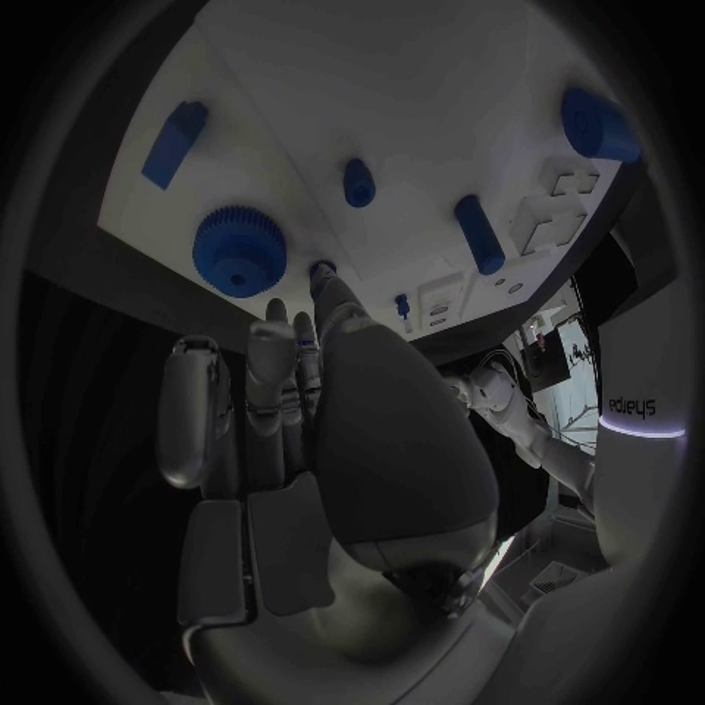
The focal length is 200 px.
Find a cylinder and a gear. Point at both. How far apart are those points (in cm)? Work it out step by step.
Cylinder: at (479, 234), depth ~ 8.5 cm
Gear: at (240, 250), depth ~ 9.4 cm
Difference across the image ~ 13.0 cm
Depth difference = 9.4 - 8.5 = 0.9 cm
Straight-line distance = sqrt(difference across the image**2 + depth difference**2) = sqrt(13.0**2 + 0.9**2) = 13.0 cm
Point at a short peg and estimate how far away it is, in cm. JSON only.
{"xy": [359, 182], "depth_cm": 6.8}
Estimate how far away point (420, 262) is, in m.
0.162
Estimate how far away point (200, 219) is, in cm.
8.4
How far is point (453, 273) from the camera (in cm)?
18.4
